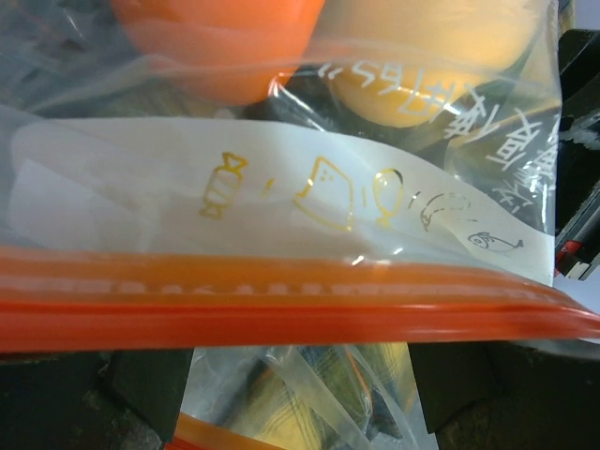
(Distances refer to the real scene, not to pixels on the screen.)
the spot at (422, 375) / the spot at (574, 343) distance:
5.6 centimeters
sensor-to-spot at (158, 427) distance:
10.2 centimeters
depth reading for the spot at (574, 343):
7.2 centimeters
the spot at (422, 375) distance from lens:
11.9 centimeters
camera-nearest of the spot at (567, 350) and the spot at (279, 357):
The spot at (567, 350)
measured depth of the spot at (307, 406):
19.4 centimeters
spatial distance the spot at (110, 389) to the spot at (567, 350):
9.0 centimeters
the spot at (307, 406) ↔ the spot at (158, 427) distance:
10.9 centimeters
